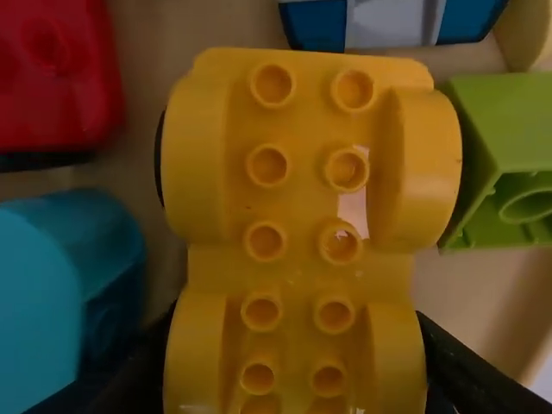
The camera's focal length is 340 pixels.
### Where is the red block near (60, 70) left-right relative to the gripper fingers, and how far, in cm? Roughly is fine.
5 centimeters left

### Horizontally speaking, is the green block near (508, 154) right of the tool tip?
Yes

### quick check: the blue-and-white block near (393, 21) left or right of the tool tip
Right

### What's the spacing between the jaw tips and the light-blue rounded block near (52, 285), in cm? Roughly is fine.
6 centimeters

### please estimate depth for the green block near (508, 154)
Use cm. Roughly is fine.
6 centimeters

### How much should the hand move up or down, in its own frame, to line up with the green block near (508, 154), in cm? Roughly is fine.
5 centimeters up

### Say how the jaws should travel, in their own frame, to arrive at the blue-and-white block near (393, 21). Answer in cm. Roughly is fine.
2 centimeters right, 8 centimeters up, 2 centimeters forward

